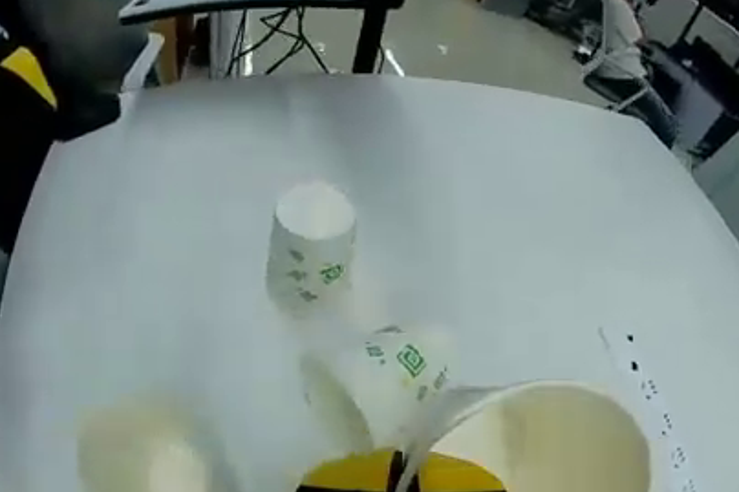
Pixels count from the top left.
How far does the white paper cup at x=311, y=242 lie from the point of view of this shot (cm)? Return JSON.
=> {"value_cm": 23.4}
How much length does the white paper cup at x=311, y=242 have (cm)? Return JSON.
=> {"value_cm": 9.5}
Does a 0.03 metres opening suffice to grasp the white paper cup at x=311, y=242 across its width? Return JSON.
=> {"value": false}
